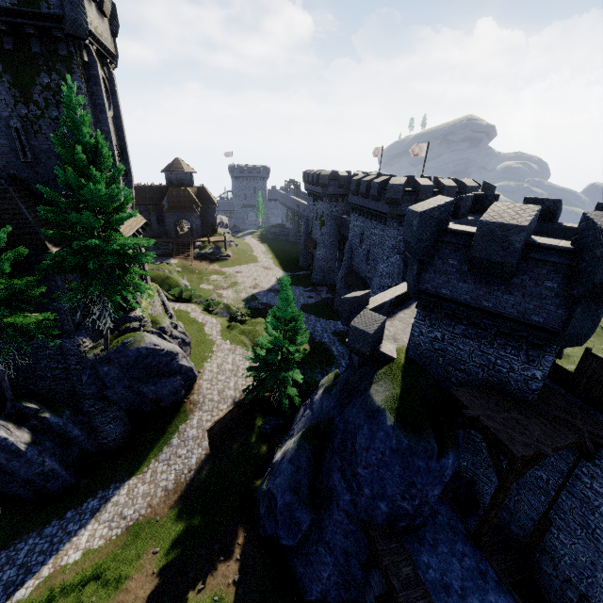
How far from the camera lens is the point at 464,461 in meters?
13.7

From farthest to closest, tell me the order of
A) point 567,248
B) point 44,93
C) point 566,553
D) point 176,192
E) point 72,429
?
point 176,192 → point 72,429 → point 44,93 → point 566,553 → point 567,248

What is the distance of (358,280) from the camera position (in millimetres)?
35812

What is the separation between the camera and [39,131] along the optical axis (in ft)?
56.5

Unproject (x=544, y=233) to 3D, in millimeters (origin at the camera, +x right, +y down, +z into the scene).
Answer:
(10486, -2952, 13031)

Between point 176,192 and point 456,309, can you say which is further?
point 176,192

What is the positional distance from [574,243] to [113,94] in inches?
1071

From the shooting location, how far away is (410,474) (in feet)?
37.5

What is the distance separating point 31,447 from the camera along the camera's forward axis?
1686 cm

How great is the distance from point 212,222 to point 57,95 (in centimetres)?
4494

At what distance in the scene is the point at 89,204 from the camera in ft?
45.9

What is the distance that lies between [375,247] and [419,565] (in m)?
26.6

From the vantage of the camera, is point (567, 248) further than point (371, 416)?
No

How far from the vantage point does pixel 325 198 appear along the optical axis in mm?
46438

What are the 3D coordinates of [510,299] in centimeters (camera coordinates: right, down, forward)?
(711, -8, 1027)

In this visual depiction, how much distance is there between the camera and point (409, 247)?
477 inches

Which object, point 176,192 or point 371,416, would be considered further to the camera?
point 176,192

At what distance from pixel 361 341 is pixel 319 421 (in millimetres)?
5011

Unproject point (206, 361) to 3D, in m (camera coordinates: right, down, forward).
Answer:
(-8.27, 5.23, 26.34)

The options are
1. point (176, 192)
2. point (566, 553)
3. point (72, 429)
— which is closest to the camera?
point (566, 553)

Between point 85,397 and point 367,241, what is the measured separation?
1137 inches

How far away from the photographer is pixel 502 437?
968 centimetres

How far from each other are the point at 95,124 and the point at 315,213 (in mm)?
36598
